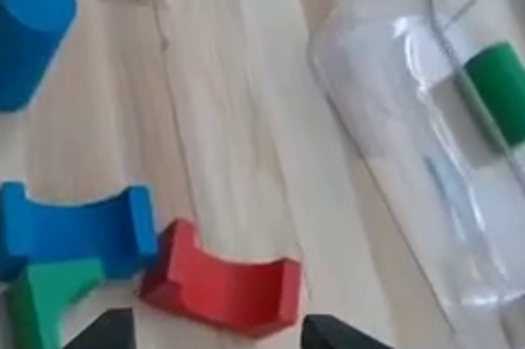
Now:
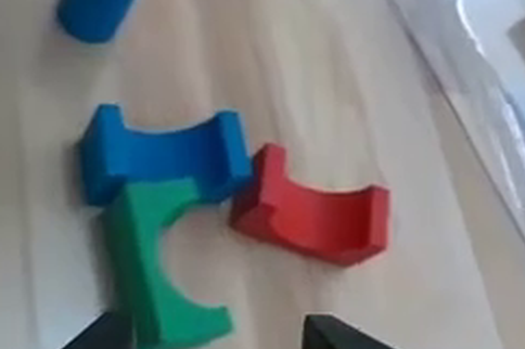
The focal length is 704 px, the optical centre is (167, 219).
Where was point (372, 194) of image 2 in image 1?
[284, 265]
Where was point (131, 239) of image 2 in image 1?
[31, 321]
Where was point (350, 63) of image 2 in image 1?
[268, 129]
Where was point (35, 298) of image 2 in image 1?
out of view
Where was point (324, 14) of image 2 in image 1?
[243, 79]
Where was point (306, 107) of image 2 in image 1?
[223, 174]
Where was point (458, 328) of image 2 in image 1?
out of view
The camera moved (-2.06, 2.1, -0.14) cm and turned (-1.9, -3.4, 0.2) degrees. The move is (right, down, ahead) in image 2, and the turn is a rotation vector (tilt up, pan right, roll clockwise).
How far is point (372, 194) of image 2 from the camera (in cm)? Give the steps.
Same point in image 1: (284, 265)
Lens distortion: small
Corrected for the turn = (284, 265) rotated by (1.9, 3.4, -0.2) degrees = (327, 242)
Disparity in y = 242 − 194 = 48 px
Pixels from centre = 242 − 219 = 23 px
Depth = (focal length × move down − pixels from centre × move ahead) ÷ disparity = (704 × 2.1 − 23 × (-0.14)) ÷ 48 = (1478.4 − (-3.22)) ÷ 48 = 1481.62 ÷ 48 = 30.9 cm
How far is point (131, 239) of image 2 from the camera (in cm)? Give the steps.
Same point in image 1: (31, 321)
Lens distortion: small
Corrected for the turn = (31, 321) rotated by (1.9, 3.4, -0.2) degrees = (75, 297)
Disparity in y = 297 − 239 = 58 px
Pixels from centre = 297 − 219 = 78 px
Depth = (focal length × move down − pixels from centre × move ahead) ÷ disparity = (704 × 2.1 − 78 × (-0.14)) ÷ 58 = (1478.4 − (-10.92)) ÷ 58 = 1489.32 ÷ 58 = 25.7 cm
